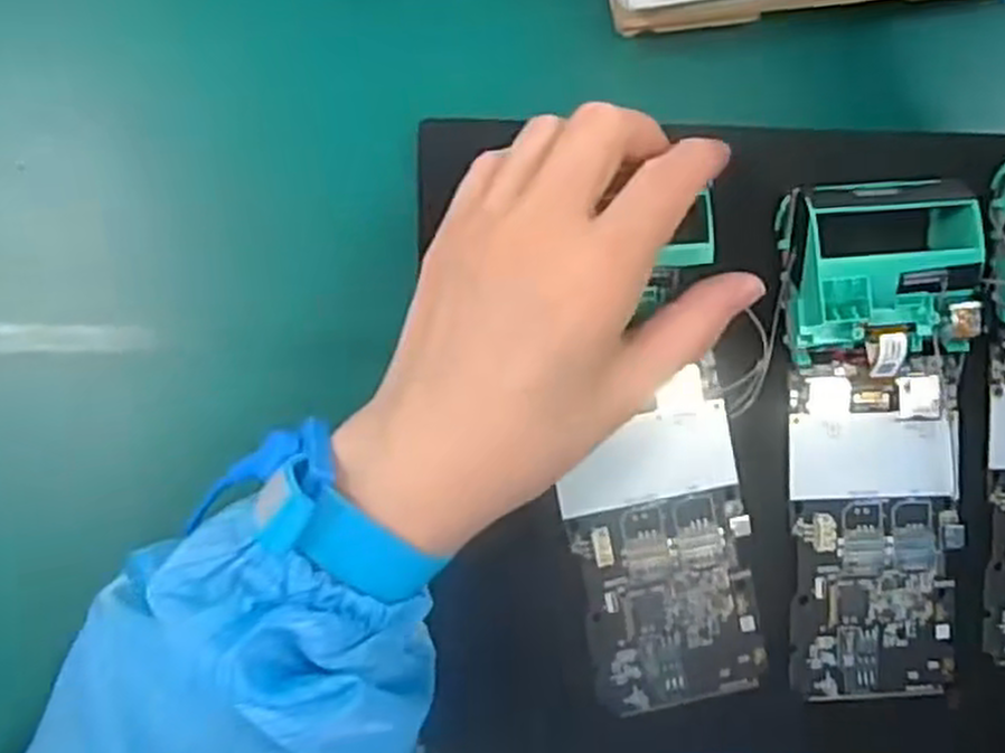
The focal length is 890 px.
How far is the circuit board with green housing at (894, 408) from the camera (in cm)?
32.9
